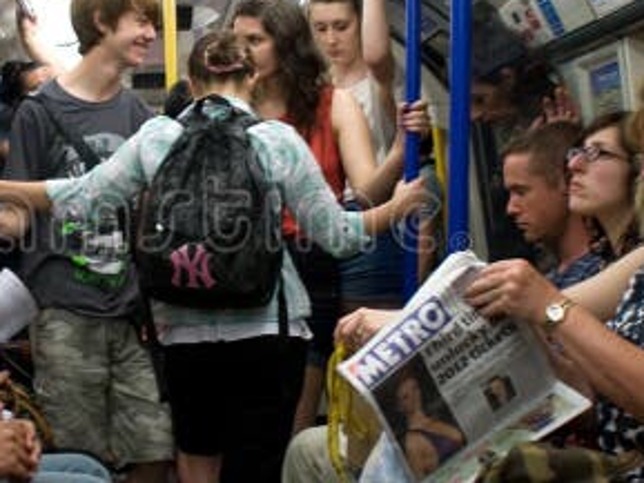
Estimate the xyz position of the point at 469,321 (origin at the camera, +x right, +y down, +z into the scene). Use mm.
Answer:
(273, 151, 2137)

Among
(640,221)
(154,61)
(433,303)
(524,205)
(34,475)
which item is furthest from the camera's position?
(154,61)

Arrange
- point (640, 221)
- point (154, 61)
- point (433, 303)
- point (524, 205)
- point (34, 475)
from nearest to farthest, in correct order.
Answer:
point (433, 303), point (34, 475), point (640, 221), point (524, 205), point (154, 61)

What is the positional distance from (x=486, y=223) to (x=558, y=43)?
1.17 m

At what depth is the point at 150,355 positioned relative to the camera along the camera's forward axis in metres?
3.44

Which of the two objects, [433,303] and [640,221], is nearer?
[433,303]

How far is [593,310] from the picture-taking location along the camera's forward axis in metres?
2.74

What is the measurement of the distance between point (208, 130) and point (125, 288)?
0.65 m

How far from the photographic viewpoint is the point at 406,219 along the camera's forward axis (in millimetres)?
3381

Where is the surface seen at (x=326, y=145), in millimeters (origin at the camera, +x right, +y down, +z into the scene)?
(7, -344, 3841)

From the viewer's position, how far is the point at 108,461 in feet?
11.3

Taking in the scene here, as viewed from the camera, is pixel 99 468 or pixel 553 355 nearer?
pixel 553 355

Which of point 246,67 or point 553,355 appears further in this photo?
point 246,67

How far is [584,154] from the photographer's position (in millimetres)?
3268

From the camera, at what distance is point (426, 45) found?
259 inches

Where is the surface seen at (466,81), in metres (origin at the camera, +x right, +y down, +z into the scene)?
(0.39, -0.45, 3.05)

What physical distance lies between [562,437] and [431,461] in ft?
1.16

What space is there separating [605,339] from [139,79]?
892cm

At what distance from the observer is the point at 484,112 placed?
5.93 meters

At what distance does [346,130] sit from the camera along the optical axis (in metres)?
3.75

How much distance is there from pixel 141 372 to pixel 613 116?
1.64 meters

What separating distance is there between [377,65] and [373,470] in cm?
213

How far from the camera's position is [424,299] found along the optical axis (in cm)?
212
